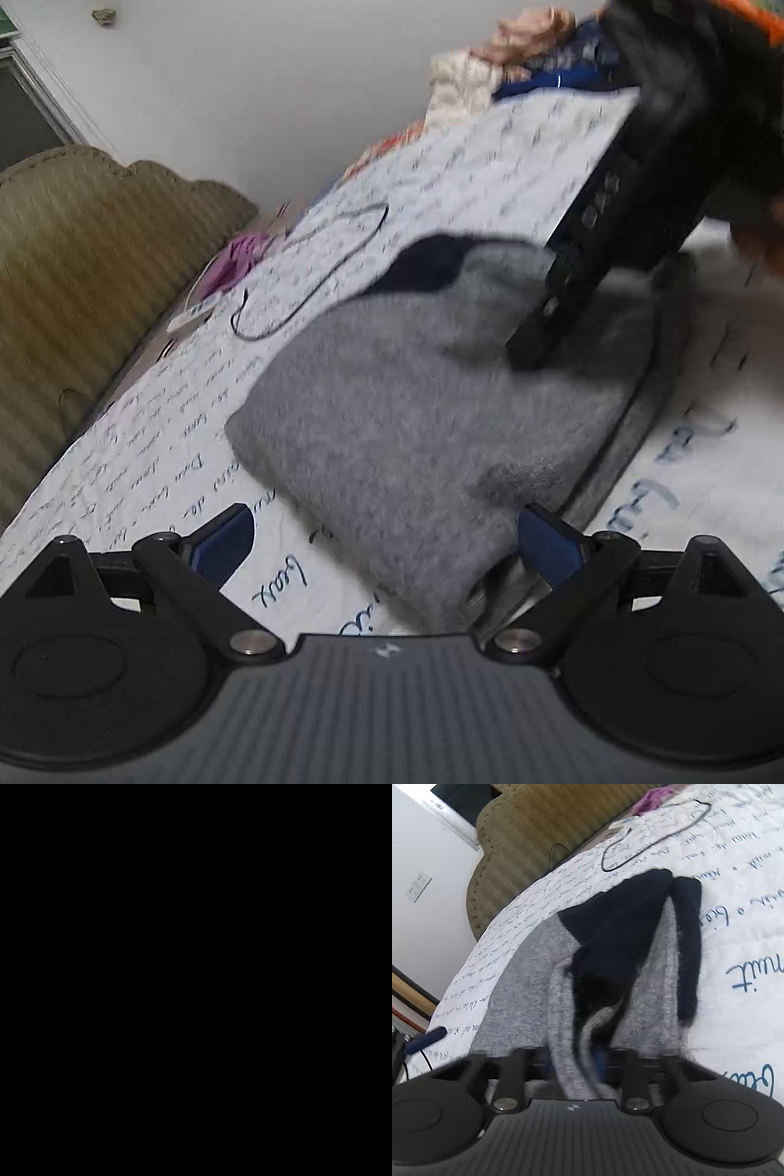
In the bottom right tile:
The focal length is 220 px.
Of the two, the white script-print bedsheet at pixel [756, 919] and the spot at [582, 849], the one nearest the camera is the white script-print bedsheet at pixel [756, 919].
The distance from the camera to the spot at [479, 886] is one hundred two centimetres.
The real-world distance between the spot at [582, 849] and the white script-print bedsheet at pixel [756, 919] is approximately one hundred nineteen centimetres.
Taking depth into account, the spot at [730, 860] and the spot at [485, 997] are forty-five centimetres apart.
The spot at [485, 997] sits forty centimetres from the camera.
